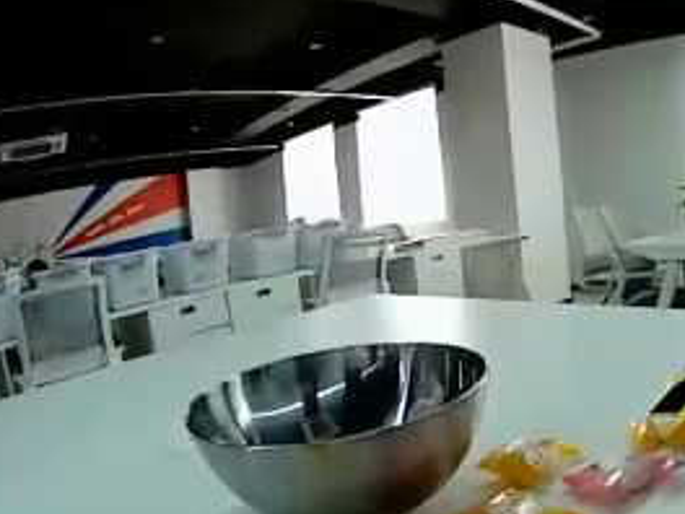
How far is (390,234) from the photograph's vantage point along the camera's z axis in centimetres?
322.6

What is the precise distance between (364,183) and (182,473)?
5866 millimetres

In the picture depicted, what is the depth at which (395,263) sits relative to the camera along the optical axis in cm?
319.3

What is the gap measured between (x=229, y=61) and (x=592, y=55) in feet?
11.231

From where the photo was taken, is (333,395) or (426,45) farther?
(426,45)

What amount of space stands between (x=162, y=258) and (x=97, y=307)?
40.6 cm

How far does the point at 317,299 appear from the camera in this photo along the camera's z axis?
2.873 meters

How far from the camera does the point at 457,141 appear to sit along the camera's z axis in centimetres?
471.4

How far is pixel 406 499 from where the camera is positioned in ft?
0.924

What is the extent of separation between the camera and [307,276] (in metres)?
2.845

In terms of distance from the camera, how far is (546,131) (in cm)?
444.1

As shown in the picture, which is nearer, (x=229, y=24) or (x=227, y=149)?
(x=229, y=24)

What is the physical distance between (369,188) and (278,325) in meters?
5.089

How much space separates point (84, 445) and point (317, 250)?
2.297 metres

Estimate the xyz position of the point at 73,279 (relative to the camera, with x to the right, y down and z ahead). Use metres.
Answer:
(-1.171, 0.049, 2.146)

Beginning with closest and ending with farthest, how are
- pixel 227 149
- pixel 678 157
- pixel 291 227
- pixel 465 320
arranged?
pixel 465 320
pixel 291 227
pixel 678 157
pixel 227 149

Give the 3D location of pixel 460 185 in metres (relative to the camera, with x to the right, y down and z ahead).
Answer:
(1.021, -0.635, 4.750)

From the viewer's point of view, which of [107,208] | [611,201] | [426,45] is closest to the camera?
[611,201]

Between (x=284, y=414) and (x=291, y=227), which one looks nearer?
(x=284, y=414)

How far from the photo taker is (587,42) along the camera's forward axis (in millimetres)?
4697

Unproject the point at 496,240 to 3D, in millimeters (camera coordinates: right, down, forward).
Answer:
(1095, -126, 3806)

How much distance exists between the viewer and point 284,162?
715.5cm

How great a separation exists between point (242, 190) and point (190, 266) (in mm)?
5033
